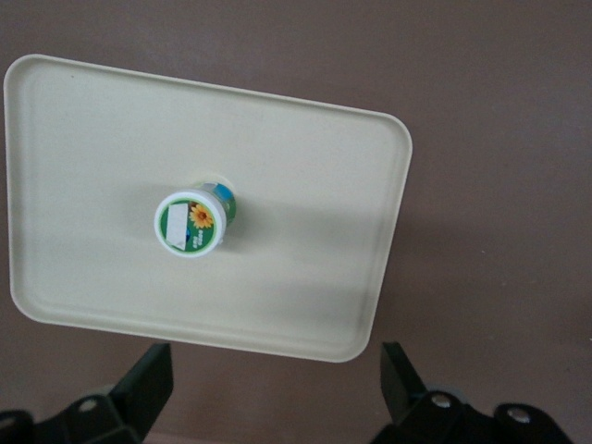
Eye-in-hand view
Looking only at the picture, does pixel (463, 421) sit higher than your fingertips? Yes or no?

No.

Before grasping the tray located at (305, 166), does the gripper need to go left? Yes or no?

No

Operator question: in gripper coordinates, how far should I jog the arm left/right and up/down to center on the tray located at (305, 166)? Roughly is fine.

Move the gripper 1 in right and 3 in up.

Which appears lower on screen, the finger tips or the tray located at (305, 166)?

In the picture, the finger tips appear lower than the tray located at (305, 166).

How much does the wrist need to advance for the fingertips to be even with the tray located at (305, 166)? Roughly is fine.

8 in in the pointing direction.

